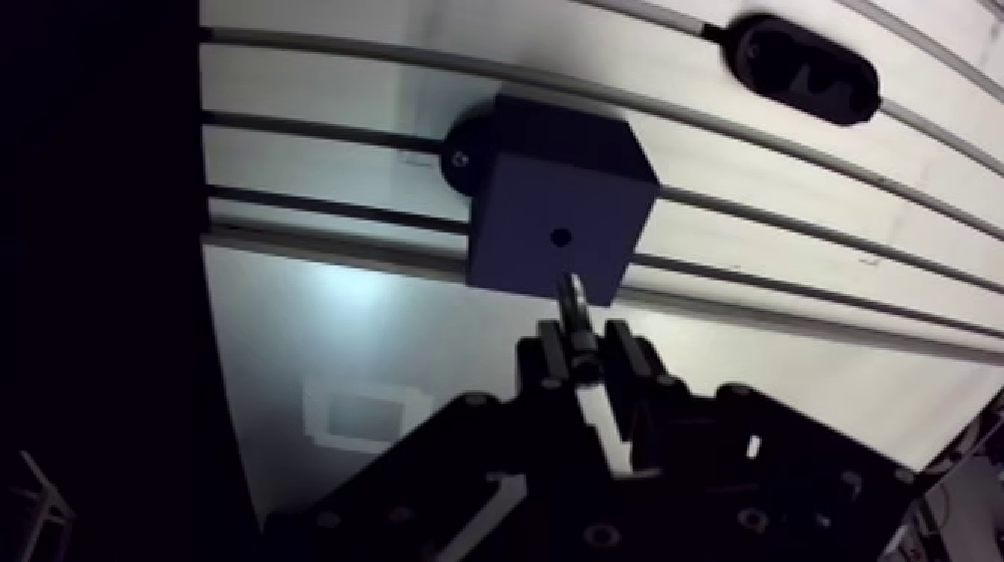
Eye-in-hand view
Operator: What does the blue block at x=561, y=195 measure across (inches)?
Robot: about 3.0 inches
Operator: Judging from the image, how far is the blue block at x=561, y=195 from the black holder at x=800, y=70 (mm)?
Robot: about 139 millimetres
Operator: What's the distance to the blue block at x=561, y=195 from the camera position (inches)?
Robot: about 9.7 inches
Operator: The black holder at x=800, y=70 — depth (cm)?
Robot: about 23.5 centimetres
